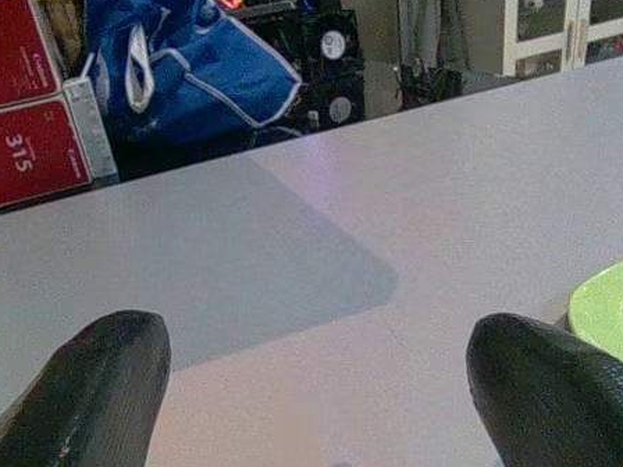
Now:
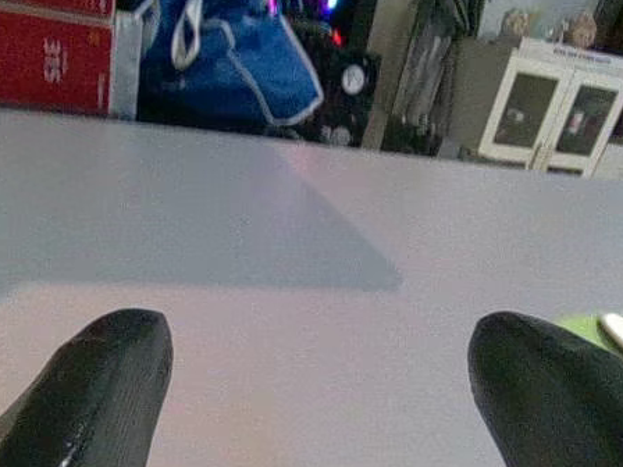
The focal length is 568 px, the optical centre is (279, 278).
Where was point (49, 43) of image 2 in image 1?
[10, 138]
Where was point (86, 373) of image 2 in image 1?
on the gripper
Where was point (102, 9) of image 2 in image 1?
[45, 85]
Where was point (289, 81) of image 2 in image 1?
[260, 78]
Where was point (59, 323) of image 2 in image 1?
out of view
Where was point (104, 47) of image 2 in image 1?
[62, 120]
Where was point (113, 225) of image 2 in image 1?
[85, 323]
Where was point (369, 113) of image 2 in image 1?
[363, 71]
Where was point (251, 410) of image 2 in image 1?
out of view
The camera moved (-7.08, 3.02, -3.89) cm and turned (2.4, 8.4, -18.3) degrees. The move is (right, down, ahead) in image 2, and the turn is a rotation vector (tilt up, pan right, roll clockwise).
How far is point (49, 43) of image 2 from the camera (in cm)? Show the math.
In image 1: (10, 138)
Lens distortion: small
With the camera's turn undone = (10, 138) rotated by (-2.4, -8.4, 18.3) degrees = (-34, 57)
Shift in x = -34 - 49 = -83 px
Pixels from centre = -34 - 279 = -313 px
Depth = (focal length * move right - pixels from centre * move ahead) / shift = (568 * (-7.08) - (-313) * (-3.89)) / (-83) = (-4021.44 - 1217.57) / (-83) = -5239.01 / (-83) = 63.1 cm
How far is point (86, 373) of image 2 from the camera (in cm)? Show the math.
In image 1: it moves with the camera, so can't triangulate
Estimated depth ~ 7.4 cm
